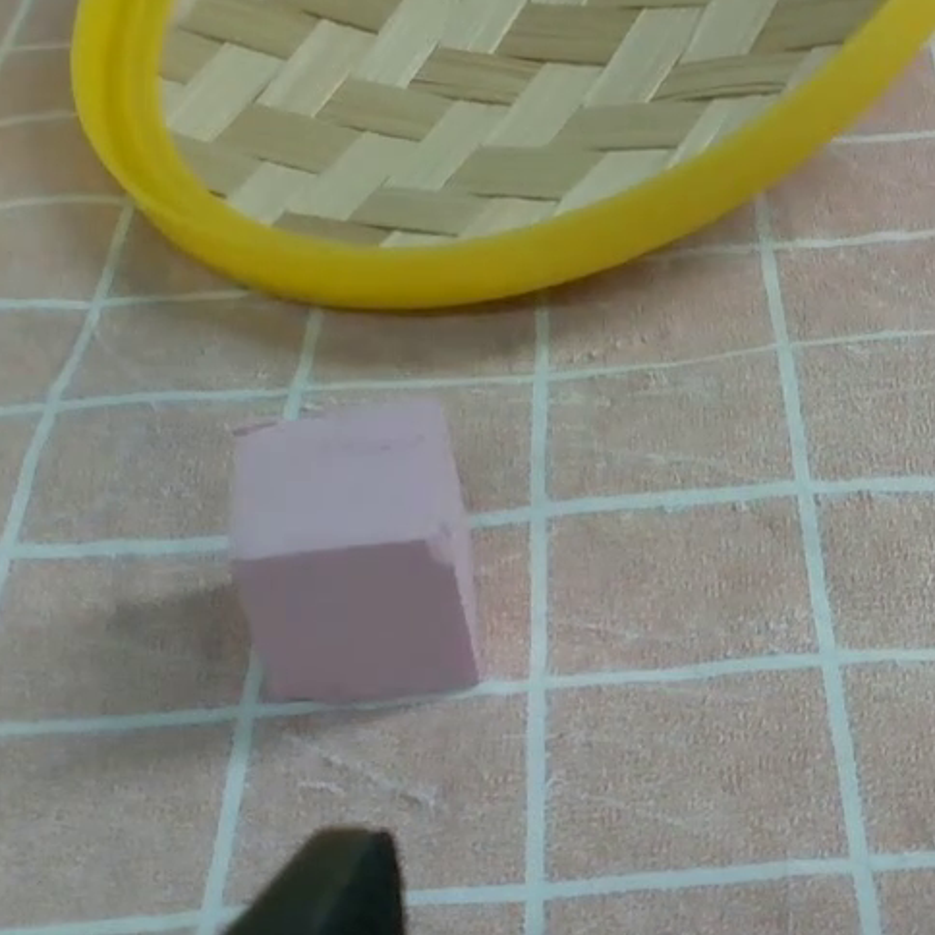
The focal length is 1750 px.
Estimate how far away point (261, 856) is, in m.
0.268
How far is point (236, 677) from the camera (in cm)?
29.6
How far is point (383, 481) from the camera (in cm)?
27.9
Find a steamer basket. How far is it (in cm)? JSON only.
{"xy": [495, 6], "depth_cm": 42.7}
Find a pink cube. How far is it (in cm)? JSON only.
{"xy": [350, 551], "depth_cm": 26.9}
